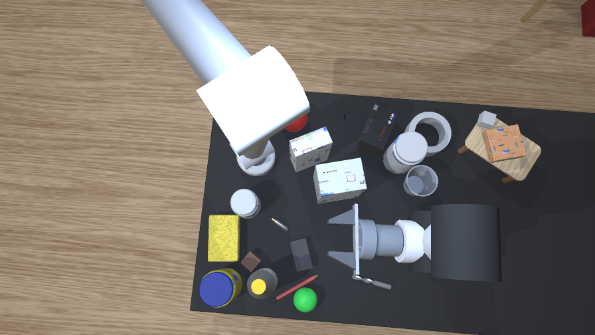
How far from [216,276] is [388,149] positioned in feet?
1.635

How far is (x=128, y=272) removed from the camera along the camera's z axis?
78.70 inches

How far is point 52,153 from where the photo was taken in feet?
6.908

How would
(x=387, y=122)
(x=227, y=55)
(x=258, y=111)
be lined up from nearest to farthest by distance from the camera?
1. (x=258, y=111)
2. (x=227, y=55)
3. (x=387, y=122)

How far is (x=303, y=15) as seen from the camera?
2241 mm

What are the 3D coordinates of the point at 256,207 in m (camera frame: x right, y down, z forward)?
(-0.097, 0.094, 1.029)

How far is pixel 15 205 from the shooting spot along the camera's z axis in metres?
2.058

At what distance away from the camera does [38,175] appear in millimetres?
2085

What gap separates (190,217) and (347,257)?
4.683 ft

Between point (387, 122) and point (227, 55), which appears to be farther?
point (387, 122)

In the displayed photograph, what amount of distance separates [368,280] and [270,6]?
5.427 feet

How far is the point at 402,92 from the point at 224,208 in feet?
4.453

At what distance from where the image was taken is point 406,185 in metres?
1.052

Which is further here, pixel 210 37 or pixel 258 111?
pixel 210 37

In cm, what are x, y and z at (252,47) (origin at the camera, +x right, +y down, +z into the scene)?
(-23.1, -60.9, 220.8)

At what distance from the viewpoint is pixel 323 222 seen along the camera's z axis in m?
1.100

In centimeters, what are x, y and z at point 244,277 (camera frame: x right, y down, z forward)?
(-13.1, 27.2, 107.5)

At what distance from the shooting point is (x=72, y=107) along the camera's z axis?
7.051 ft

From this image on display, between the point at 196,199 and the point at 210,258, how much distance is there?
3.454 ft

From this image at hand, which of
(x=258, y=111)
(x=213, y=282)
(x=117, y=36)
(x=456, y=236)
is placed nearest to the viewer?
(x=258, y=111)

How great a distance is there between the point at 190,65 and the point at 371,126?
67.9 cm

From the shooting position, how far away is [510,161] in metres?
1.057
